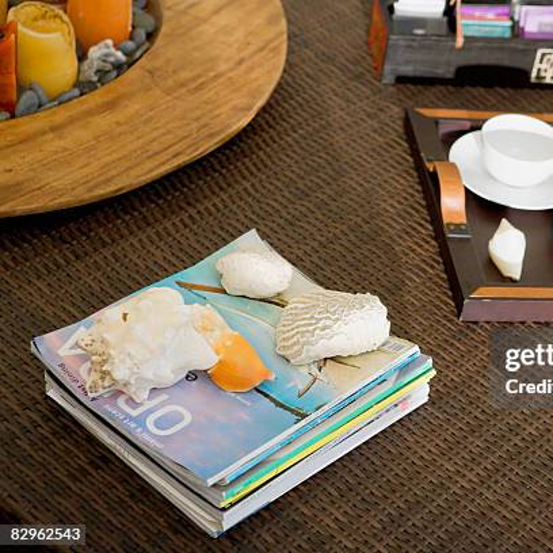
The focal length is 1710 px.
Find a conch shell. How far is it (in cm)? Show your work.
Pixel: (166, 347)
Opposite edges: (77, 342), (258, 355)
Span in the image = √((258 − 77)² + (355 − 342)²) = 181 px
True span ≈ 16.3 cm
Distance from the camera = focal length × true span ÷ span in the image = 1710 × 16.3 ÷ 181 = 154.0 cm
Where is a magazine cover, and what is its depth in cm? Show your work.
Pixel: (220, 412)
Opposite edges: (68, 388), (415, 353)
Span in the image = √((415 − 68)² + (388 − 353)²) = 349 px
True span ≈ 31.3 cm
Distance from the camera = focal length × true span ÷ span in the image = 1710 × 31.3 ÷ 349 = 153.4 cm
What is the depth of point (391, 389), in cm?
157.7
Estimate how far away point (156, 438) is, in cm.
149.3
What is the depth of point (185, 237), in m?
1.750
